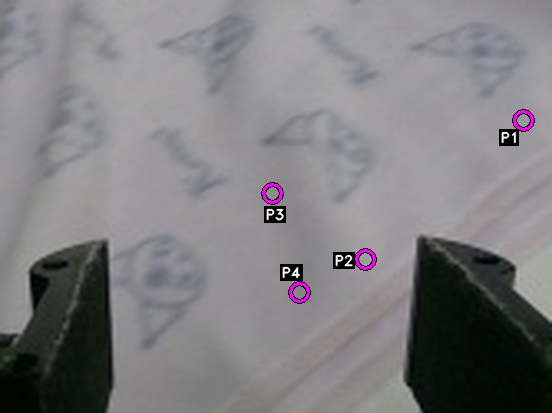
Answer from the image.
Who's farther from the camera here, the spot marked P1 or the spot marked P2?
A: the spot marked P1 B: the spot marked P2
A
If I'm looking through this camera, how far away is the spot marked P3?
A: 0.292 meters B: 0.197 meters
B
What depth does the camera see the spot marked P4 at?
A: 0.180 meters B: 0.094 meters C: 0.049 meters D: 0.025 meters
A
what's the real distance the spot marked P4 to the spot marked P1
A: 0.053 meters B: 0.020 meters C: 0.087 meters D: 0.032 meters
C
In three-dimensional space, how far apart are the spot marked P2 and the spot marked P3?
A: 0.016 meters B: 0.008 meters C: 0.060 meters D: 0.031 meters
D
